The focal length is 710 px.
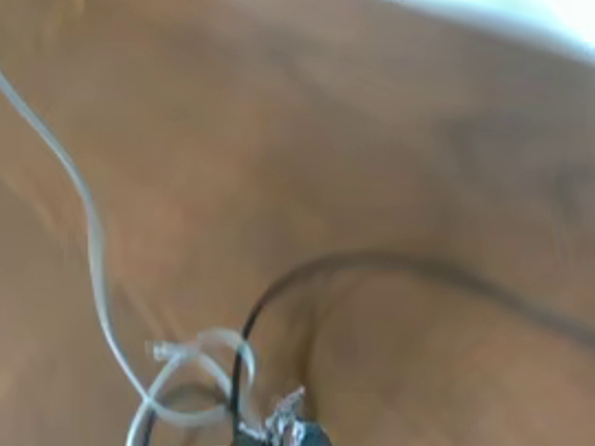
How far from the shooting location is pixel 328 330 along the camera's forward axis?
18.65 inches

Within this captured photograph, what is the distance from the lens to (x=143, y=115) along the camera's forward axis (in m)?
0.674

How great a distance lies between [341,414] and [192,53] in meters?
0.407

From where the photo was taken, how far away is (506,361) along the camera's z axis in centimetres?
42.0

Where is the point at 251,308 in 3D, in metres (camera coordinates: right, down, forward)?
(-0.034, 0.061, 0.506)

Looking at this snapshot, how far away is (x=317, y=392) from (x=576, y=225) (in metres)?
0.192

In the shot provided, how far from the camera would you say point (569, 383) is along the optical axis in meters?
0.400

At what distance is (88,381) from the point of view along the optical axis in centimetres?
52.4

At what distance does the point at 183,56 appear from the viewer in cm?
70.2

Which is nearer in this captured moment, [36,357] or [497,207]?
[497,207]

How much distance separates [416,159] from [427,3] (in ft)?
0.540

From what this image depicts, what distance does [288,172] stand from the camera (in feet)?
1.854

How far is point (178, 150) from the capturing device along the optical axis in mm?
629

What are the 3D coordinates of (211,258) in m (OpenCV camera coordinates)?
(-0.066, 0.027, 0.545)

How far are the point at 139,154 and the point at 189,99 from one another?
0.228 feet

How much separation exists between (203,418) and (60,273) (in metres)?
0.207

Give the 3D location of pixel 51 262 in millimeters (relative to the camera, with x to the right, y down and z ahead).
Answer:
(-215, 35, 611)

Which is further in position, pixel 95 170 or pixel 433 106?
pixel 95 170

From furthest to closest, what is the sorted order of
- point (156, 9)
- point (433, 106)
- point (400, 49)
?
1. point (156, 9)
2. point (400, 49)
3. point (433, 106)

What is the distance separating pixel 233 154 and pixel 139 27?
0.818 ft

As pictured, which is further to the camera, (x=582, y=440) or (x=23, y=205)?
(x=23, y=205)

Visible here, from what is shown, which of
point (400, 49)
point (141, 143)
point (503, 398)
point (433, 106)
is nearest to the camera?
point (503, 398)

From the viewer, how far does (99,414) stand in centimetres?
50.4
